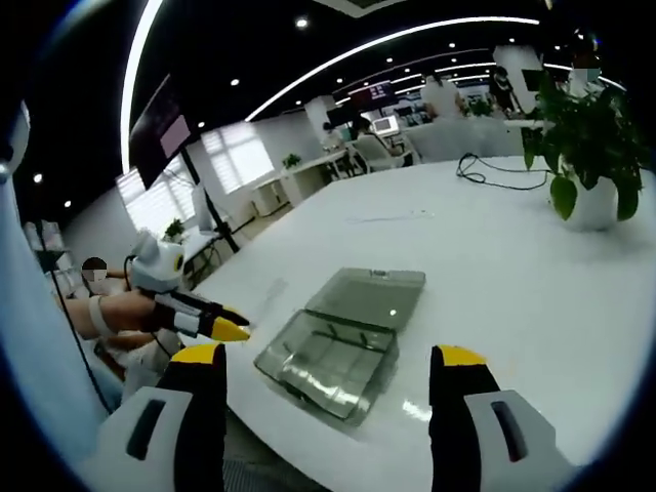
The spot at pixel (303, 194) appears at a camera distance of 3851 millimetres.
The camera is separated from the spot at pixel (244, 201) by 4744 millimetres.
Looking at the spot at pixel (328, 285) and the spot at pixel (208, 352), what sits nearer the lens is the spot at pixel (208, 352).
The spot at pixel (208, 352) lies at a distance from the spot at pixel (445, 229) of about 480 millimetres.
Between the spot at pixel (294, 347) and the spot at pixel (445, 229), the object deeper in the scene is the spot at pixel (445, 229).
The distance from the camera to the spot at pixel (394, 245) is 460 millimetres.
